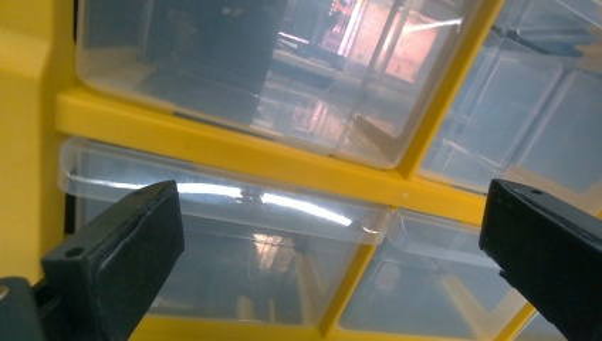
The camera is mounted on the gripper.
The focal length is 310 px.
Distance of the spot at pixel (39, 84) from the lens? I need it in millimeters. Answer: 79 mm
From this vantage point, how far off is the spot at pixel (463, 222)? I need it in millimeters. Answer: 137 mm
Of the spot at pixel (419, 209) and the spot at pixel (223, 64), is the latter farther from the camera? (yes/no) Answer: no
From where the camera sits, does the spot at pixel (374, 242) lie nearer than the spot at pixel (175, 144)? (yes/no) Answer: no
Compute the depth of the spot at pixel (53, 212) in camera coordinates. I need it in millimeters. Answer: 101 mm
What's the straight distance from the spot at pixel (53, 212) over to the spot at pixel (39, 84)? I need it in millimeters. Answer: 44 mm
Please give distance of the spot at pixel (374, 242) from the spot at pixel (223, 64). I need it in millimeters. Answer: 87 mm
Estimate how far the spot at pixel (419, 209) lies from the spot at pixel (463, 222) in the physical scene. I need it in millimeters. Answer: 26 mm
